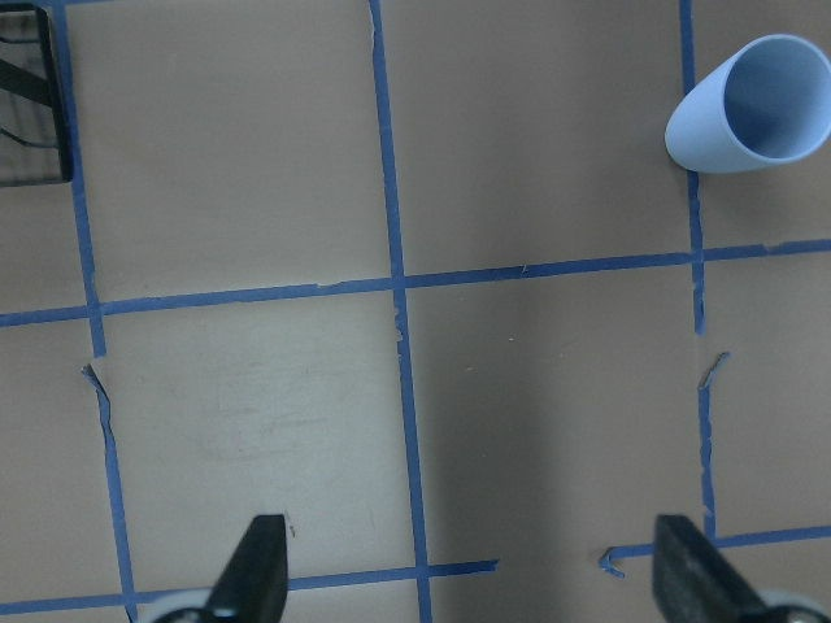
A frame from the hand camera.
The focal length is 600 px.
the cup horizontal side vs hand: Right
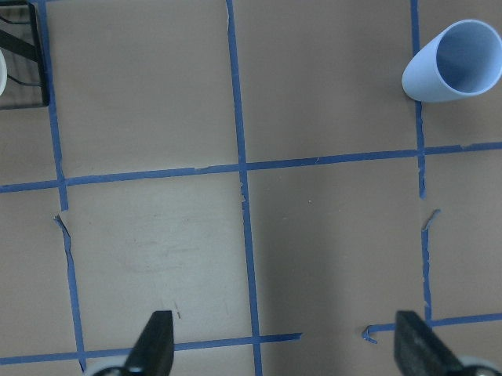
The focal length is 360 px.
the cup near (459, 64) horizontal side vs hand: Right
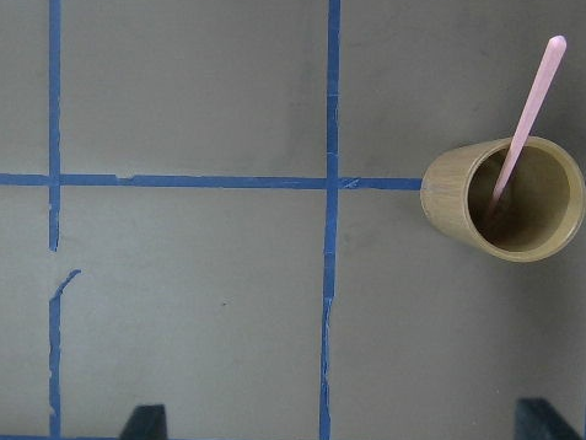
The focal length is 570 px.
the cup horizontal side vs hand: Right
